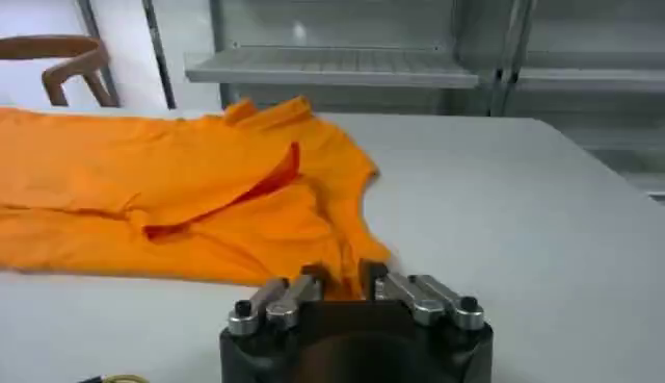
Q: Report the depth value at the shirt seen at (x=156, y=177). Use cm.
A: It's roughly 35 centimeters from the lens.
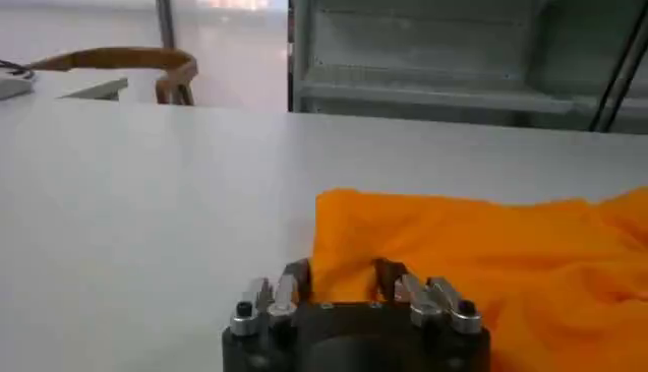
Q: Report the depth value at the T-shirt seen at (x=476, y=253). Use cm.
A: It's roughly 24 centimeters from the lens.
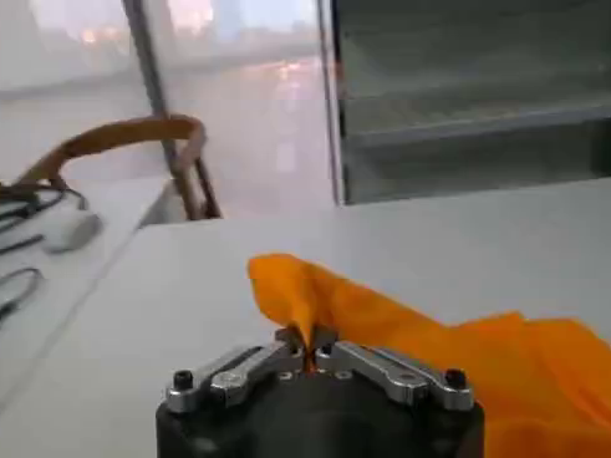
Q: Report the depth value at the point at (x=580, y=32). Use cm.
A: It's roughly 135 centimeters from the lens.
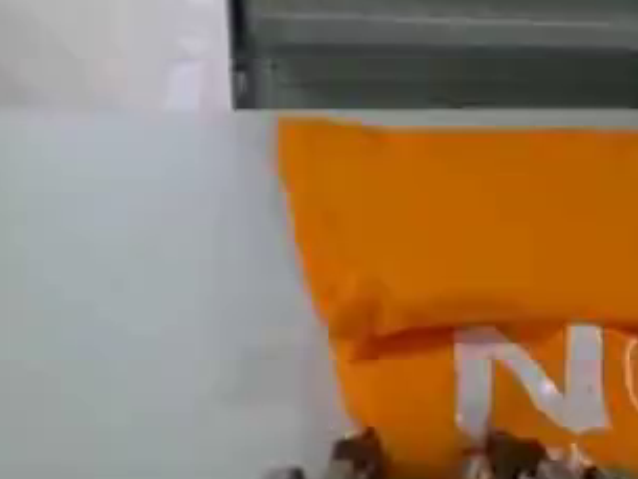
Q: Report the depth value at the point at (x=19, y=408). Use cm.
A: It's roughly 25 centimeters from the lens.
